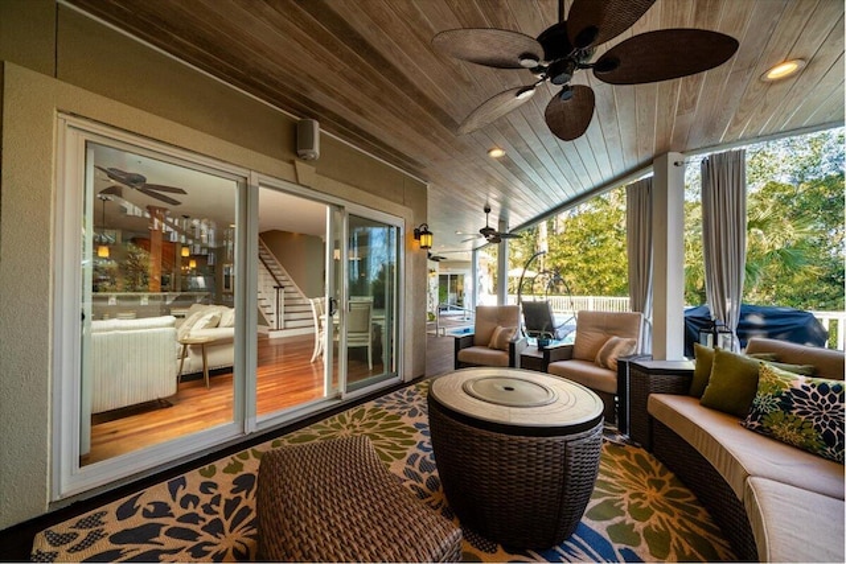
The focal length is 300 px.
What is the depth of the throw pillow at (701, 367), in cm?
217.5
